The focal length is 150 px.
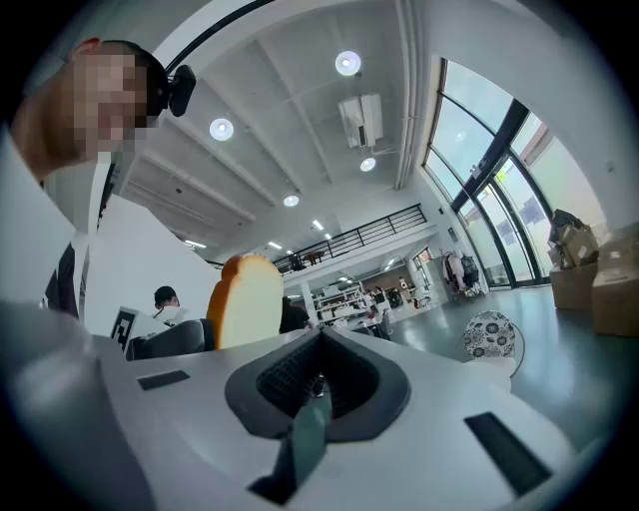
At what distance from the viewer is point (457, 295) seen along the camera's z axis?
3545 mm

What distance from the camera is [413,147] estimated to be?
11.854ft

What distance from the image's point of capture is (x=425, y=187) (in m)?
4.137

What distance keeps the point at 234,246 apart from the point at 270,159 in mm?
5027

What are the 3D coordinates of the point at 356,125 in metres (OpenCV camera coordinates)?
(0.857, -3.010, 2.853)

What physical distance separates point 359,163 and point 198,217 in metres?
7.248

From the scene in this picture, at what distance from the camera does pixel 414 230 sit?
472.9 centimetres

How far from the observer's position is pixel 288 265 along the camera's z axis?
6.654 m

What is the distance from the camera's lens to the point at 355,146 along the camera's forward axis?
467.0cm

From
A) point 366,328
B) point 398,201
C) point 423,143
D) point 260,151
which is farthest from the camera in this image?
point 398,201

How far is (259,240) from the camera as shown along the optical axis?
7100 millimetres

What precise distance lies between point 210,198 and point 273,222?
296.7 cm

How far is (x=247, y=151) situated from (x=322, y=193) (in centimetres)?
347.3

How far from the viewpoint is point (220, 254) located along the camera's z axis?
7755mm

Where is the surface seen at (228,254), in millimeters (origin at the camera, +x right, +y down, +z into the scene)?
(-5102, 35, 7581)

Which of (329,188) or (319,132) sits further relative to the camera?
(329,188)

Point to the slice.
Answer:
[244,300]

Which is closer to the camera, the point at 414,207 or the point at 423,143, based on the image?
the point at 423,143
